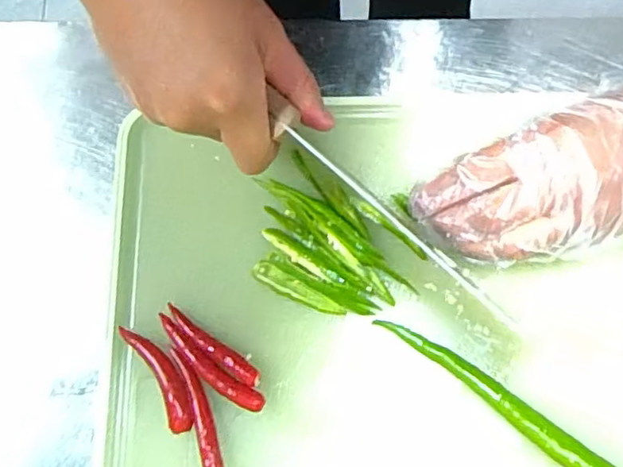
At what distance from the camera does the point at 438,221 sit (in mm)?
313

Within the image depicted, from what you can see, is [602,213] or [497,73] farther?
[497,73]

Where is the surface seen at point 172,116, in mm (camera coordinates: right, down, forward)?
(-65, -54, 273)

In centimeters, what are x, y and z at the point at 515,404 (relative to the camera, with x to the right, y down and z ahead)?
(10.8, 9.0, 31.3)

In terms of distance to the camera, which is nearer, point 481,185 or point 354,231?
point 481,185

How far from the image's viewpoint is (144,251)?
13.89 inches

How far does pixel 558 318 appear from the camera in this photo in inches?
14.61

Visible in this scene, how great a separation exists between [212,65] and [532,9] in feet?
4.435

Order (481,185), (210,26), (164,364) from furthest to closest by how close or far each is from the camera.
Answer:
(164,364) > (481,185) > (210,26)

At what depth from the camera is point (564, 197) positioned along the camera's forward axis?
279 millimetres

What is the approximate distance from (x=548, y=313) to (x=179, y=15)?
277mm

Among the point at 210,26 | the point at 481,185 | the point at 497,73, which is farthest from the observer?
the point at 497,73

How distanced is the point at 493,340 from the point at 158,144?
23.2 centimetres

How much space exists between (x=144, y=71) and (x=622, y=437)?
0.332 meters

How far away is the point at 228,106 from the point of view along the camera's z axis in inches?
10.37

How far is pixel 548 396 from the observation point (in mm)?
365

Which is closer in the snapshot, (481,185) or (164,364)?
(481,185)

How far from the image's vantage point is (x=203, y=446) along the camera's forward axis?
32.0 centimetres

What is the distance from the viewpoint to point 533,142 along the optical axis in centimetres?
28.2

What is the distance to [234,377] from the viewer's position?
1.068ft

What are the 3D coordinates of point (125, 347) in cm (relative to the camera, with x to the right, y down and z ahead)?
(-10.8, 6.6, 34.1)

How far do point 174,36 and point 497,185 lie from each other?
166mm
